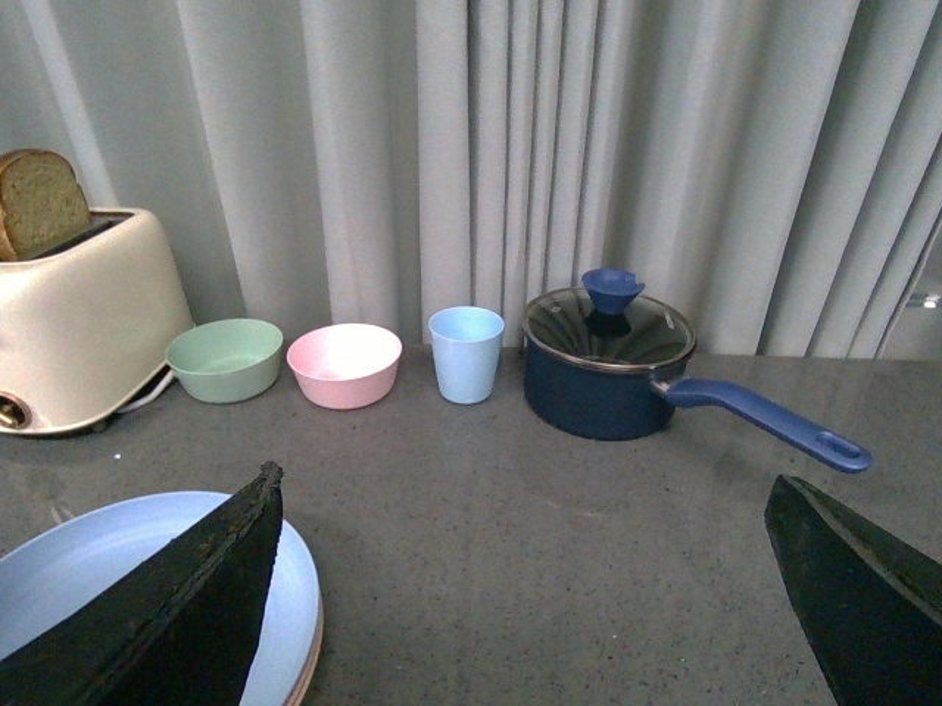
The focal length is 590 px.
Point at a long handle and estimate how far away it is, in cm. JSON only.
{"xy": [832, 449], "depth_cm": 40.2}
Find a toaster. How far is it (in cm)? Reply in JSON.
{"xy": [93, 309], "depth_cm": 53.3}
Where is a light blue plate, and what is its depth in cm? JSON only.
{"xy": [64, 567], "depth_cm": 38.8}
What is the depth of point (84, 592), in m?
0.38
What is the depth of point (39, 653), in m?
0.06
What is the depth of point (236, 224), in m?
0.65
